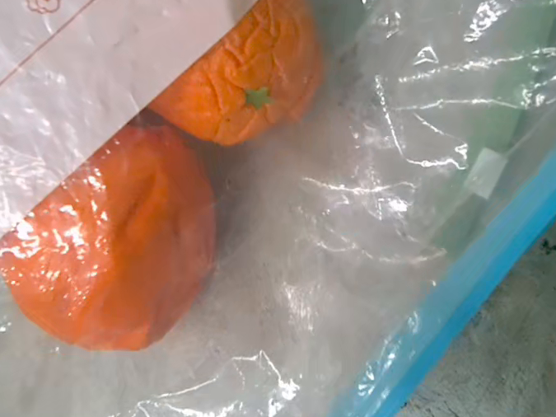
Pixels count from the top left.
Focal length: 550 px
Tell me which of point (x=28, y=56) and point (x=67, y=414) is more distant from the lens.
point (x=67, y=414)
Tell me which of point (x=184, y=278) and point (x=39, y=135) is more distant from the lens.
point (x=184, y=278)
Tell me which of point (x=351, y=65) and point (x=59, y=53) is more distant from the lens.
point (x=351, y=65)
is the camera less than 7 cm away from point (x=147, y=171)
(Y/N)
N
